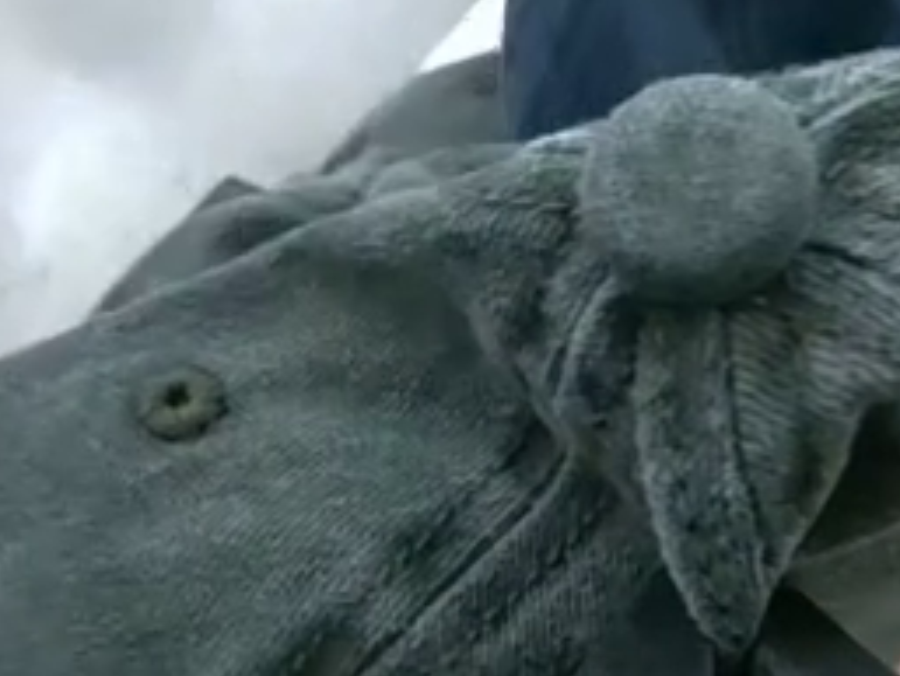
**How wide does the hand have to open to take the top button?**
around 0.020m

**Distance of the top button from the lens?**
around 0.094m

